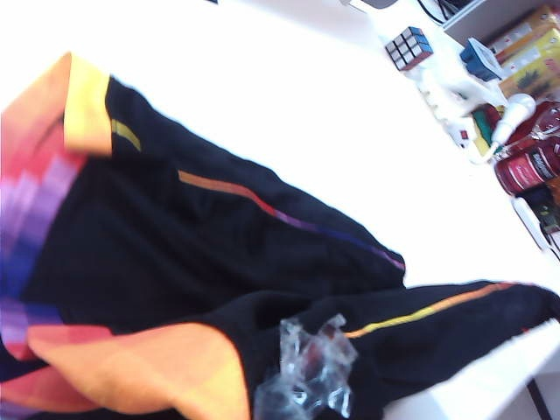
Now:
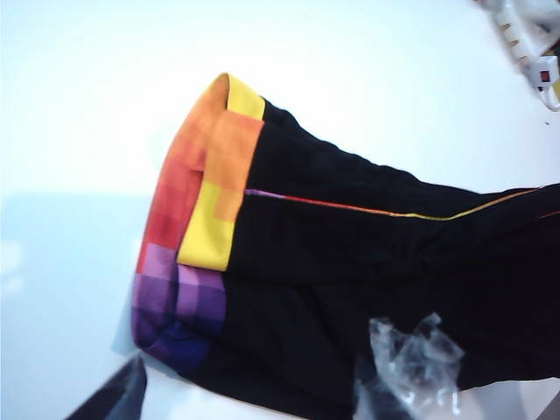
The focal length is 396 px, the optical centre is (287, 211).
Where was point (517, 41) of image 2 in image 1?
[438, 105]
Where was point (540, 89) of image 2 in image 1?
[462, 146]
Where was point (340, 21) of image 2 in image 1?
[274, 80]
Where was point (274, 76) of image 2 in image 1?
[212, 118]
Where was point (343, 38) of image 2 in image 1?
[276, 93]
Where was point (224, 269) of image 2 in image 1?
moved
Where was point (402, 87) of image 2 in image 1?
[330, 135]
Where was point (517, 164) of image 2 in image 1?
[441, 206]
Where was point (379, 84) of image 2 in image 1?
[309, 131]
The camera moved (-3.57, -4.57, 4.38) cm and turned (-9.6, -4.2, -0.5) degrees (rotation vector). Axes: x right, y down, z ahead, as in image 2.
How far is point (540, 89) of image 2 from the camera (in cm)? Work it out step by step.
Match in image 1: (462, 146)
Lens distortion: small
Corrected for the turn = (462, 146) rotated by (9.6, 4.2, 0.5) degrees = (508, 73)
Disparity in x = 508 - 540 = -32 px
Pixels from centre = 508 - 287 = 221 px
Depth = (focal length × move right - pixels from centre × move ahead) / disparity = (396 × (-3.57) - 221 × 4.38) / (-32) = (-1413.72 - 967.98) / (-32) = -2381.7 / (-32) = 74.4 cm
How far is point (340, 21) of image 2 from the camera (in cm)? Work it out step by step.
Match in image 1: (274, 80)
Lens distortion: small
Corrected for the turn = (274, 80) rotated by (9.6, 4.2, 0.5) degrees = (305, 1)
Disparity in x = 305 - 340 = -35 px
Pixels from centre = 305 - 287 = 18 px
Depth = (focal length × move right - pixels from centre × move ahead) / disparity = (396 × (-3.57) - 18 × 4.38) / (-35) = (-1413.72 - 78.84) / (-35) = -1492.56 / (-35) = 42.6 cm
